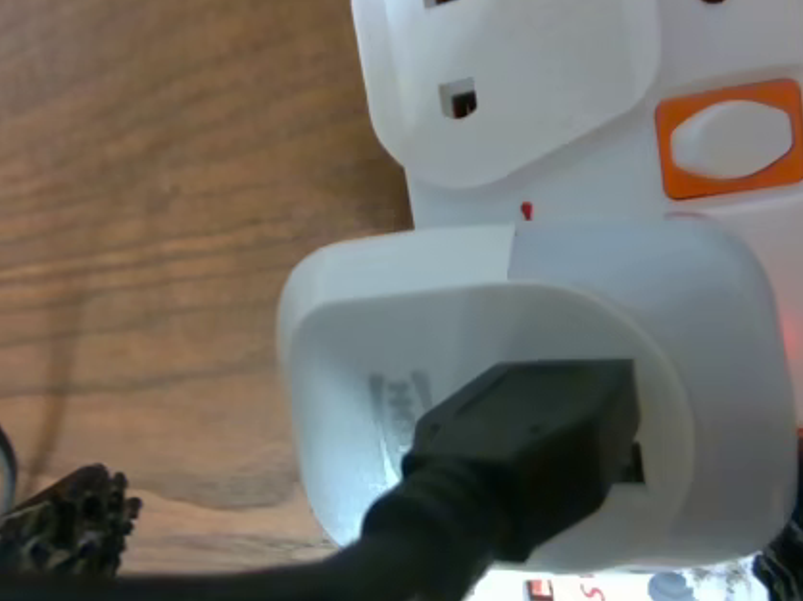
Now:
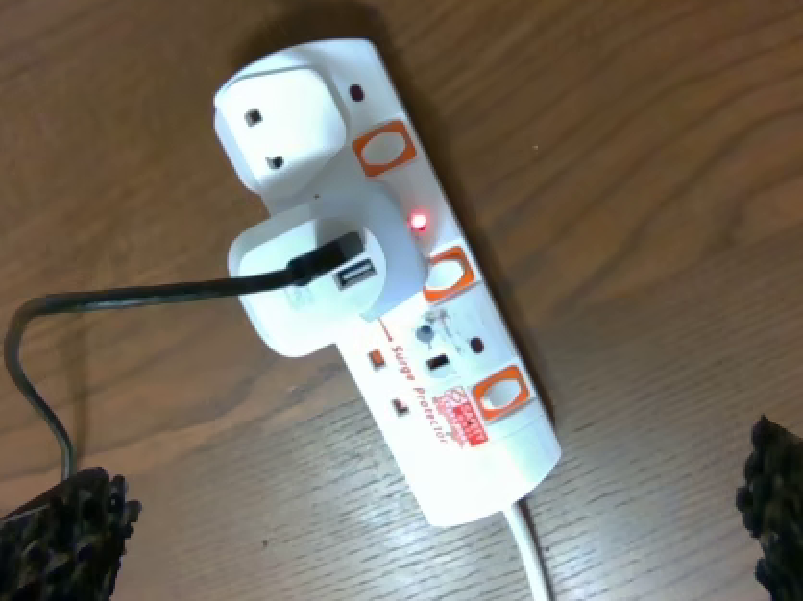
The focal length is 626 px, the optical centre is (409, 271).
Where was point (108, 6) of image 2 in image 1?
out of view
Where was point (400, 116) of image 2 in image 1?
[799, 71]
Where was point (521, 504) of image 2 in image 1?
out of view
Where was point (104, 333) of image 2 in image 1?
[109, 311]
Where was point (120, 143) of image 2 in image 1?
[205, 6]
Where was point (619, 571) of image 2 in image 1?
out of view
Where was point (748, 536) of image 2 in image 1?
on the gripper
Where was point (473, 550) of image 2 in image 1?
out of view
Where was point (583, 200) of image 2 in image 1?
out of view
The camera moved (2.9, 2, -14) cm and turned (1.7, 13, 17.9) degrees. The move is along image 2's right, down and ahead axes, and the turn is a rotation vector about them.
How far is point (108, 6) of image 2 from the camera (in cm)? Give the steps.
Match in image 1: out of view, so can't triangulate
Depth by eye ≈ 26.8 cm
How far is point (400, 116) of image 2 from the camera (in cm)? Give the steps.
Match in image 1: (799, 71)
Lens distortion: small
With the camera's turn undone = (799, 71) rotated by (-1.7, -13, -17.9) degrees = (556, 30)
Disparity in x = 556 − 400 = 156 px
Pixels from centre = 556 − 409 = 147 px
Depth = (focal length × move right − pixels from centre × move ahead) ÷ disparity = (626 × 2.9 − 147 × (-14)) ÷ 156 = (1815.4 − (-2058)) ÷ 156 = 3873.4 ÷ 156 = 24.8 cm
